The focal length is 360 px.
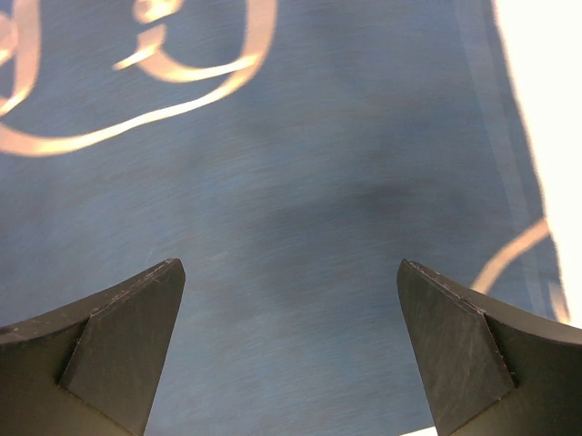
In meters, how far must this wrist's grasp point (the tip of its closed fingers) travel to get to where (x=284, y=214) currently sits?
0.08

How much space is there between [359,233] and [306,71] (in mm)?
106

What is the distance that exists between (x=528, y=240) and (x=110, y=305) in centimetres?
23.9

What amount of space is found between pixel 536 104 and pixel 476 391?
203 millimetres

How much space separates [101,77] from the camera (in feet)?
0.72

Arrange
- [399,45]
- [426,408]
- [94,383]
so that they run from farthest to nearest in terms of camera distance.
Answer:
[426,408], [399,45], [94,383]

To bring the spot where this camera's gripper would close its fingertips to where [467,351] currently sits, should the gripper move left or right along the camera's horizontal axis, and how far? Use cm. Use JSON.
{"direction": "right", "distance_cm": 4.5}

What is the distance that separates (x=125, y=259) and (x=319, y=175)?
136 millimetres

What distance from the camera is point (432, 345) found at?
11.1 cm

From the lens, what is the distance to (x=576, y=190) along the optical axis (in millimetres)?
221

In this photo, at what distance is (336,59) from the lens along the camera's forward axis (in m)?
0.22

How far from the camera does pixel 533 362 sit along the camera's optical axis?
0.06 meters

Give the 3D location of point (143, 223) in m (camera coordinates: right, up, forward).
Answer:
(-0.093, -0.005, 0.230)

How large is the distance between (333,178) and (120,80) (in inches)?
5.75

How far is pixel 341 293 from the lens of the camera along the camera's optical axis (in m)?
0.23

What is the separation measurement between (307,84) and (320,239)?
97 millimetres

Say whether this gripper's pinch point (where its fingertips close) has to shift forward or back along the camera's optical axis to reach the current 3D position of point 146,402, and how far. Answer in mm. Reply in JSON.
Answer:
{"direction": "back", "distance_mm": 36}

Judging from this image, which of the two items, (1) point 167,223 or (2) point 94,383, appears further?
(1) point 167,223

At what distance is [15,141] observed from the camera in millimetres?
224

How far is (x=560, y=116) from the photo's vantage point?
0.22m

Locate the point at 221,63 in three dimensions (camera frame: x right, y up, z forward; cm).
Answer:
(-4.1, 9.4, 21.8)

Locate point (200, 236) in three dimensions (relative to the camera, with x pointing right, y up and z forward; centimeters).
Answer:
(-5.6, -1.3, 23.0)

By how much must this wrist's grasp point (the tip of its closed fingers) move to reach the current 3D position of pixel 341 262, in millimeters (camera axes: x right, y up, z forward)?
(34, -9, 81)

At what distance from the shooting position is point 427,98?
21.8cm

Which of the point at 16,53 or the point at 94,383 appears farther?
the point at 16,53

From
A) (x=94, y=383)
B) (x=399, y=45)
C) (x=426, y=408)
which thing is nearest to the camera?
(x=94, y=383)
